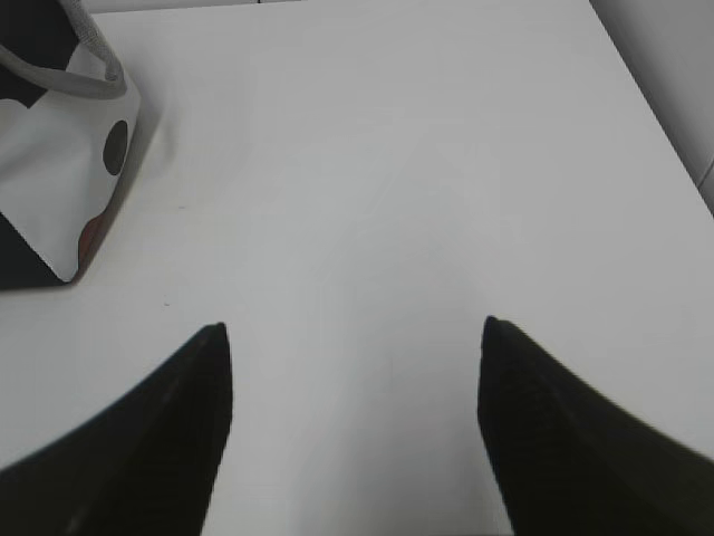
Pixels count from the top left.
In the wrist view, how should the gripper be shifted to sit in line with the grey handle at (109,88)? Round it.
Answer: 7 inches to the left, 0 inches up
Which way is the bag at (70,99) from the gripper, left or right?
Answer: left
